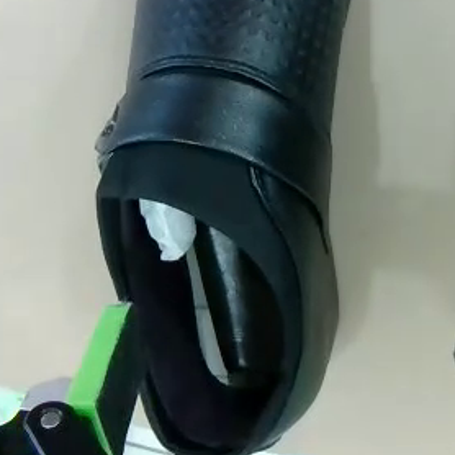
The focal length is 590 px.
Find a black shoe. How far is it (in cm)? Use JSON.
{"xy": [220, 131], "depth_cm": 16.2}
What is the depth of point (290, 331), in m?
0.171
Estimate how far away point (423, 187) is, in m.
0.240
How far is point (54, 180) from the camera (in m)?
0.294
